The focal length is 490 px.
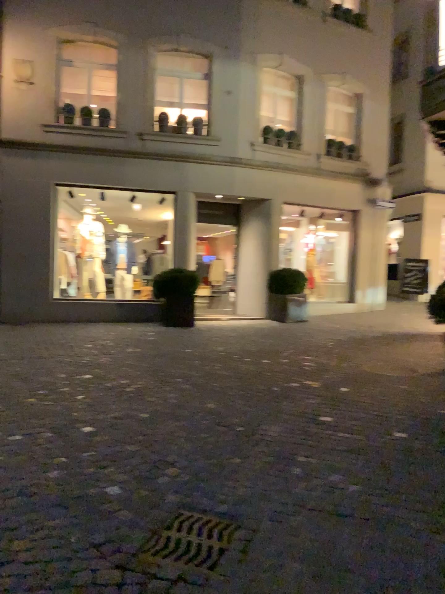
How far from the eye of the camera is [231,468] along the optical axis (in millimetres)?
3232

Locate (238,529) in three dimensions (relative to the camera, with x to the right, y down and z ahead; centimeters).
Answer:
(9, 122, 252)

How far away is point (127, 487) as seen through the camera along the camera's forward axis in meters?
2.92

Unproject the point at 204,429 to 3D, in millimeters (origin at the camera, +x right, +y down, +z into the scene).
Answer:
(-141, 1107, 3924)

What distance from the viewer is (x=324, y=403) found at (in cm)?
460

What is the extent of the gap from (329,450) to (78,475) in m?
1.74

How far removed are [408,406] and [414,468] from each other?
1.39 m

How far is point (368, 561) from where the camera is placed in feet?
7.32

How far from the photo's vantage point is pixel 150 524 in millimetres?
2541

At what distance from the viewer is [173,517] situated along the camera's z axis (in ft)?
8.60

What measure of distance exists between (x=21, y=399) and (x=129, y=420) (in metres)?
1.06

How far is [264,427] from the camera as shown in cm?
400

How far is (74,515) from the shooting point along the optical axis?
2572 millimetres

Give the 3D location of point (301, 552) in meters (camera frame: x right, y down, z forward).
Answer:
(0.37, 1.23, 2.31)

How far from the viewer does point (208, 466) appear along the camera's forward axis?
10.7ft
